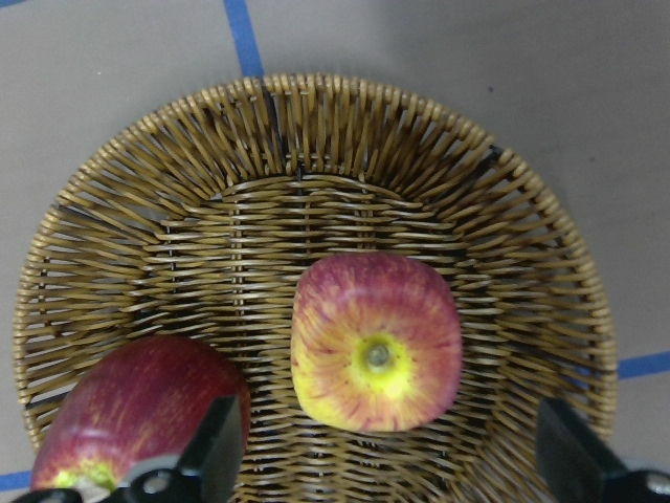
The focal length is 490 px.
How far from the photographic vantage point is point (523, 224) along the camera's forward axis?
7.75 inches

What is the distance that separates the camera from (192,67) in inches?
8.78

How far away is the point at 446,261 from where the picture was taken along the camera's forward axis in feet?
0.735

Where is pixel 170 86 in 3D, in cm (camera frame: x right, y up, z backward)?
(-8.0, 7.6, -22.5)

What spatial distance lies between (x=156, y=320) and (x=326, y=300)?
0.113 meters

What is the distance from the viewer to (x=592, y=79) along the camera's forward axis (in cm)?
21.3

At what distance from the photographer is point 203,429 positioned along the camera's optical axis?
0.386 ft

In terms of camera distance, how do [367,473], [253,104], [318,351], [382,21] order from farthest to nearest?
[367,473]
[382,21]
[253,104]
[318,351]

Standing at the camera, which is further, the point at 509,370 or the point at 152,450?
the point at 509,370

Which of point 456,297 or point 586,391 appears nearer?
point 586,391

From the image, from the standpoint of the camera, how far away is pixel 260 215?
0.228 meters

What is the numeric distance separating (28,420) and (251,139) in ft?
0.520

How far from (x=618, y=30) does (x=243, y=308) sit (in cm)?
20.8

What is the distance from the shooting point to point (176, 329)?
0.239 m

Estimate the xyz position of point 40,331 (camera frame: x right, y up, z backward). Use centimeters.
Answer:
(-13.4, -3.6, -21.5)

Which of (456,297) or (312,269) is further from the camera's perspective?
(456,297)

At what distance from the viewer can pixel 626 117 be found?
8.41 inches

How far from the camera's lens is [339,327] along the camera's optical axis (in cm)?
16.5

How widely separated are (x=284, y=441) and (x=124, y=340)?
0.094 metres

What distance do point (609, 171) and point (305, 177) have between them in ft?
0.448

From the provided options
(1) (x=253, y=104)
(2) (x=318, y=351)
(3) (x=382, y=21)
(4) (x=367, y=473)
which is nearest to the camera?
(2) (x=318, y=351)

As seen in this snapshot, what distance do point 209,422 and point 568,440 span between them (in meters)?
0.086

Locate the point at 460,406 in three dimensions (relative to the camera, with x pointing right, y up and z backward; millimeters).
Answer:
(56, -76, -237)
